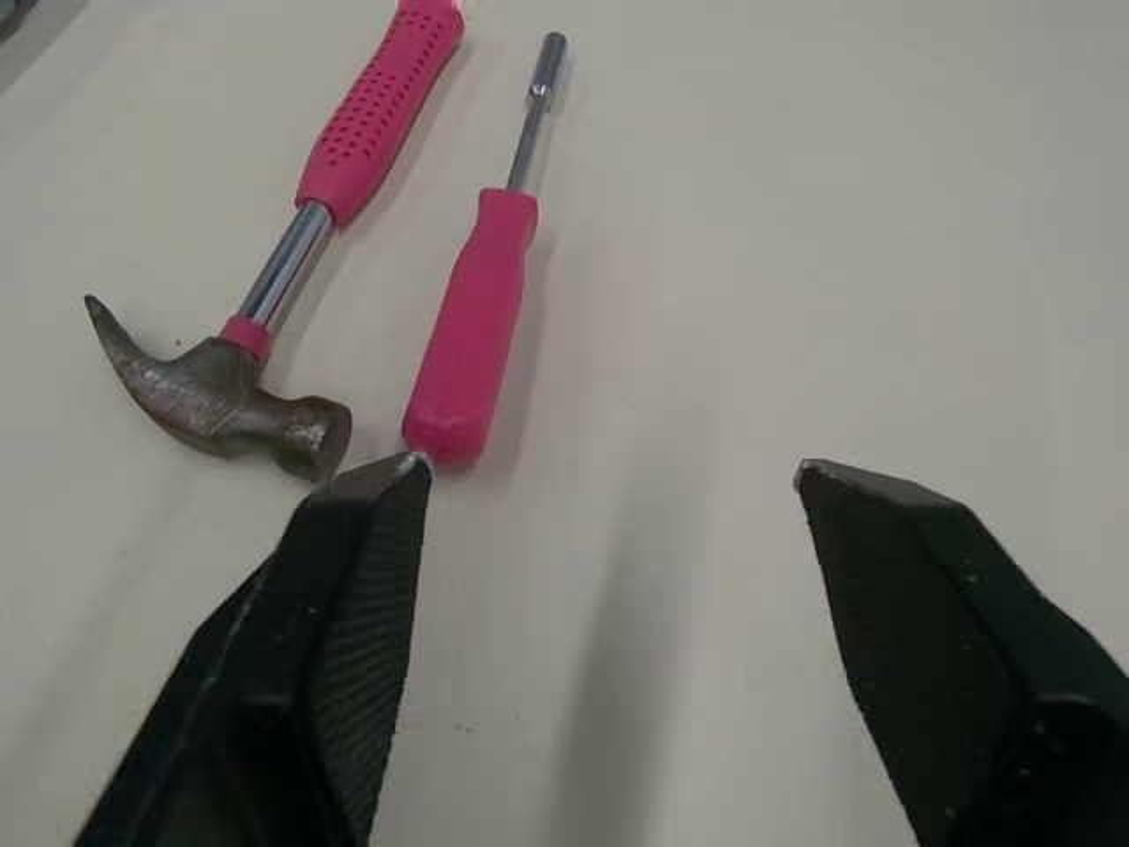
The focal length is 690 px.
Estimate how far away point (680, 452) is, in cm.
17.1
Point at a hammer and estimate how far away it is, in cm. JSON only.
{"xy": [205, 397], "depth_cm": 15.7}
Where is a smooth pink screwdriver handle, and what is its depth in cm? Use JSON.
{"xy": [355, 150], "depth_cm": 19.7}
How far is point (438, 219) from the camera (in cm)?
19.7
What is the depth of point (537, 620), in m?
0.151
